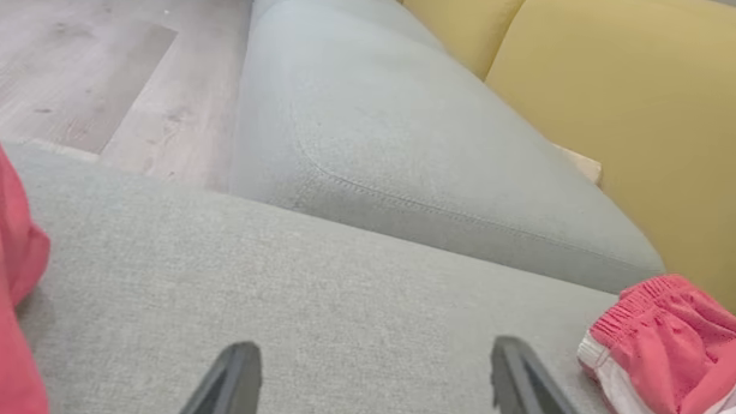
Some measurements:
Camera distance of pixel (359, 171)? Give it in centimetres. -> Roughly 66.3 centimetres.
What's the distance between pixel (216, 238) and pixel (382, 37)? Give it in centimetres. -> Around 106.7 centimetres.
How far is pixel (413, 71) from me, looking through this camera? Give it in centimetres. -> 110.8 centimetres from the camera.
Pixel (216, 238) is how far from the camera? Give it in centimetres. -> It's 35.0 centimetres away.
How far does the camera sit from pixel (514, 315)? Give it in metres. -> Depth: 0.386 metres.
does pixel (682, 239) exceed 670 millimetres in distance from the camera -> Yes
